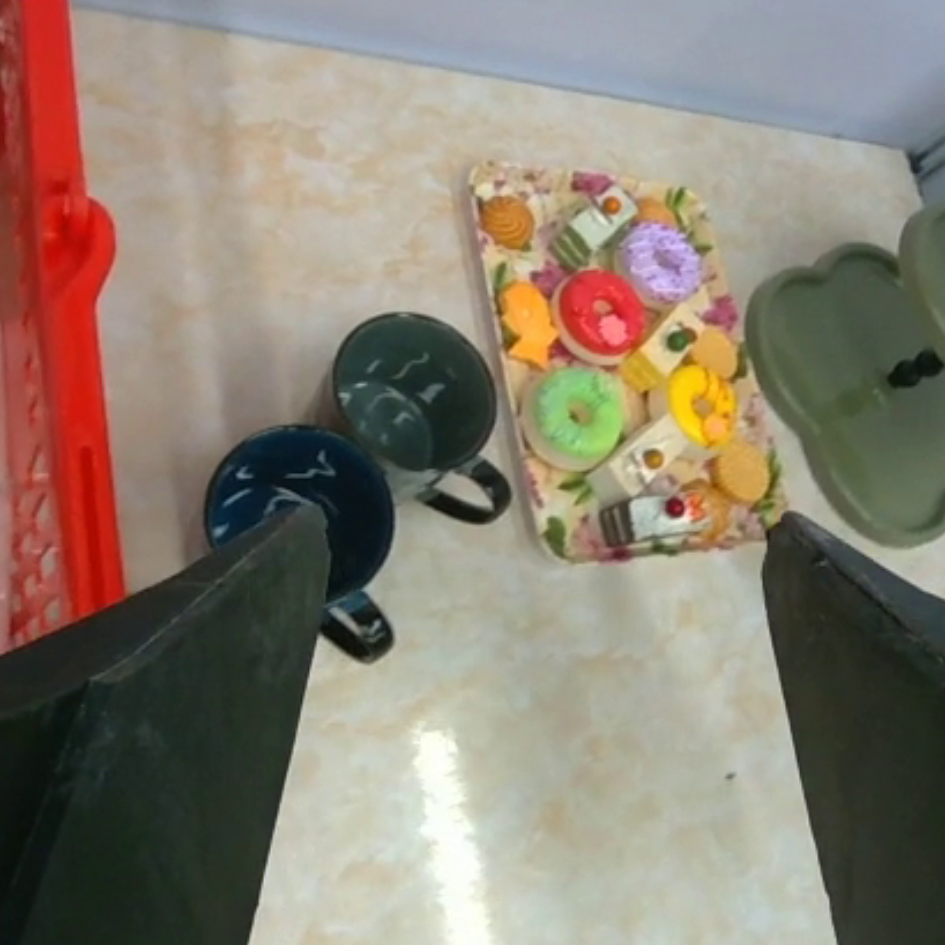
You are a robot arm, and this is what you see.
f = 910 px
The physical width of the doughnut at (597, 308) comes out to 2.6 in.
Measured from the camera, the farther of the red basket at (47, 234) and the tray at (564, 509) is the tray.
